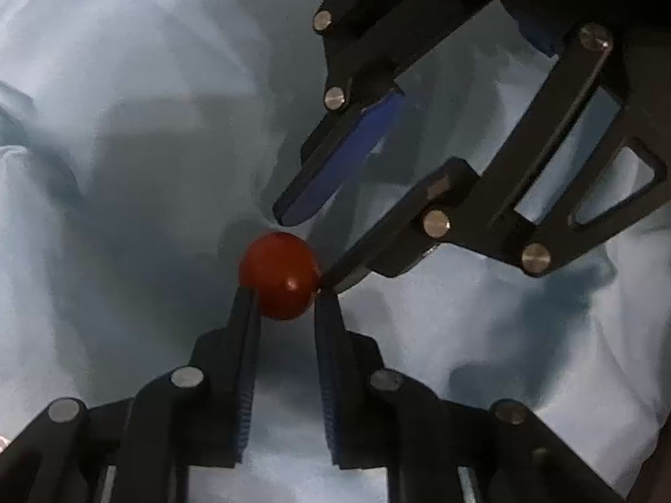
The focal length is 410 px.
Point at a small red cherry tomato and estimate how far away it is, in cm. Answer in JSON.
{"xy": [279, 274], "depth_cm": 12.5}
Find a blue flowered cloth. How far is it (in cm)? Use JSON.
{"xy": [59, 64], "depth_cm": 17.8}
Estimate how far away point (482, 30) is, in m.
0.18
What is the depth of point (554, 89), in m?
0.08
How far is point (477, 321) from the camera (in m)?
0.14
